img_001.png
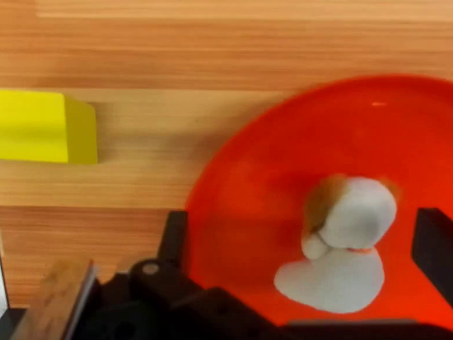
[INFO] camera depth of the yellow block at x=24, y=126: 183 millimeters
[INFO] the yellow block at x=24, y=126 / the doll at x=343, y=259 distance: 151 millimeters
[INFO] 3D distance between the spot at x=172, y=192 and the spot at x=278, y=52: 89 millimeters
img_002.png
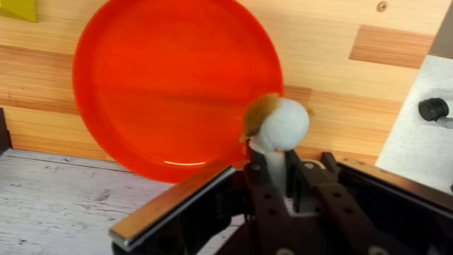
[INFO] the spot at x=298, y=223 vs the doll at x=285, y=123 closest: the spot at x=298, y=223
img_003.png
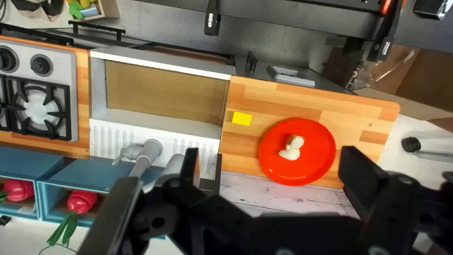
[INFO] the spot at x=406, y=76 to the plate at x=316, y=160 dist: 841 millimeters
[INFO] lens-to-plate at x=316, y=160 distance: 656 millimeters
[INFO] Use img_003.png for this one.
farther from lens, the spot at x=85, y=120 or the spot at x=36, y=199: the spot at x=85, y=120
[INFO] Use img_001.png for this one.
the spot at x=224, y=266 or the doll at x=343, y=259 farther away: the spot at x=224, y=266
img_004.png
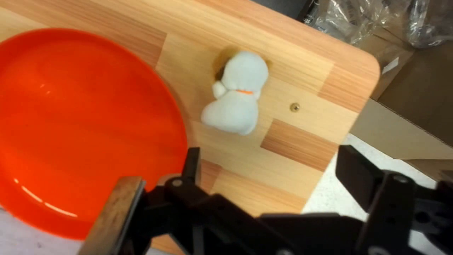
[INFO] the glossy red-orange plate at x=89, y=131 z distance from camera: 233 millimeters
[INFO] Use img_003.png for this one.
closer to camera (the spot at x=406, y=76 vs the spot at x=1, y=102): the spot at x=1, y=102
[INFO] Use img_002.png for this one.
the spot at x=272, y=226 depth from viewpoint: 78 millimeters
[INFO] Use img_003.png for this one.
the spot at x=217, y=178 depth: 616 millimeters
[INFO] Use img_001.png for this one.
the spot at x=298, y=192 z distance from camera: 216 millimeters
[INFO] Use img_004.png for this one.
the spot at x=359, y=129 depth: 659 millimeters
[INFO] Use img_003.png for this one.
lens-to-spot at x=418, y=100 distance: 1064 millimeters
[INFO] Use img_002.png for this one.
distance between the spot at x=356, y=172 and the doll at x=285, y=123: 41 millimeters
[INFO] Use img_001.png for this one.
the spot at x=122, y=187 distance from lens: 225 millimeters
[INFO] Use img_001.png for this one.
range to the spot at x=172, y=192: 225 millimeters
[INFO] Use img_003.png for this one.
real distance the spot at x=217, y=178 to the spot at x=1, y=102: 564 millimeters
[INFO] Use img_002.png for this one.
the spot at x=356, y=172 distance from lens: 119 millimeters
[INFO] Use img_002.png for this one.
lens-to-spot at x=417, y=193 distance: 97 millimeters
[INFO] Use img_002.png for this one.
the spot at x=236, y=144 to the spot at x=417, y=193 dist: 185 millimeters
